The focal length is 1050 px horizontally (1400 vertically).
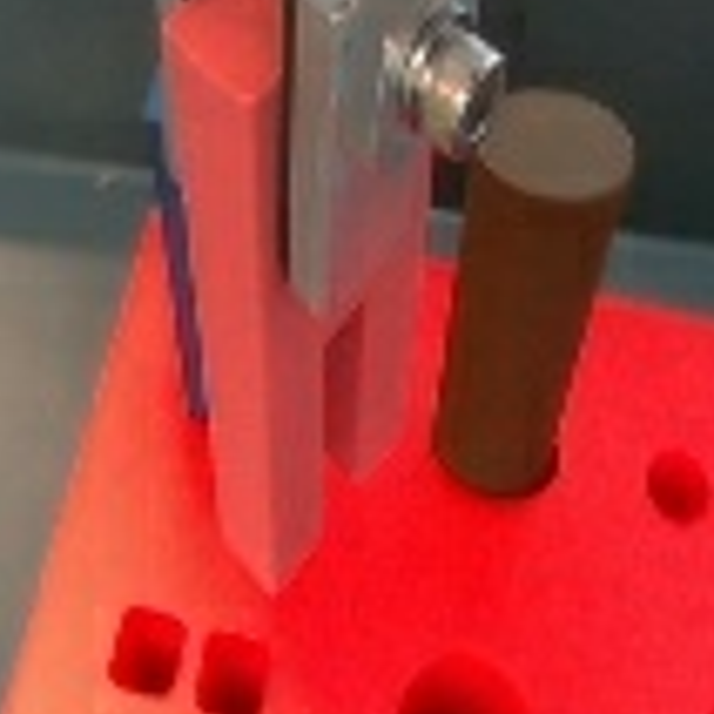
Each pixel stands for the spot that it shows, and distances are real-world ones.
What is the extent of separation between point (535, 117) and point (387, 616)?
0.114m

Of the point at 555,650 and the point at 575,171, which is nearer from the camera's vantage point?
the point at 575,171

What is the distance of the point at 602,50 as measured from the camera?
1.239 feet

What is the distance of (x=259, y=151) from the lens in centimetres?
13.2

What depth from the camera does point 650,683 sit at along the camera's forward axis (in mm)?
291

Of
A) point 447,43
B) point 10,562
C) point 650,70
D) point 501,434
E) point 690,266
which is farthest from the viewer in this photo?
point 690,266

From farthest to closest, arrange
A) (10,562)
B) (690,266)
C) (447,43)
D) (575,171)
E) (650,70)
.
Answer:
(690,266), (650,70), (10,562), (575,171), (447,43)

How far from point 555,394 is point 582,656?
5.7cm

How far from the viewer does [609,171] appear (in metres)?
0.232

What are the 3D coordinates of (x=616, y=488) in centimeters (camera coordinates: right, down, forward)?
(7.5, 2.9, 31.6)

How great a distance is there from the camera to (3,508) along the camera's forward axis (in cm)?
35.7

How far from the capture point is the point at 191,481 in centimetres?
31.0

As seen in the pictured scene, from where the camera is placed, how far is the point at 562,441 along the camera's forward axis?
0.321 m

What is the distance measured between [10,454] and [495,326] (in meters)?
0.192

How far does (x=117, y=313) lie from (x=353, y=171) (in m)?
0.274

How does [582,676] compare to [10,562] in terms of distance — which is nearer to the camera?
[582,676]

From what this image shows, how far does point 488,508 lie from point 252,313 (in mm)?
172

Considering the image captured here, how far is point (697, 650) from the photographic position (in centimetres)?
29.6

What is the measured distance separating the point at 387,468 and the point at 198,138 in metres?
0.187

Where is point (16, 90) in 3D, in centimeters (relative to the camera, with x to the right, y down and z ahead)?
(-13.5, -7.9, 40.6)

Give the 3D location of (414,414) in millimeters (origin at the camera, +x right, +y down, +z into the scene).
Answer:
(17, 13, 323)

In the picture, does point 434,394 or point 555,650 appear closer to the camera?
point 555,650

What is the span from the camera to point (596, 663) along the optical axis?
0.959 feet
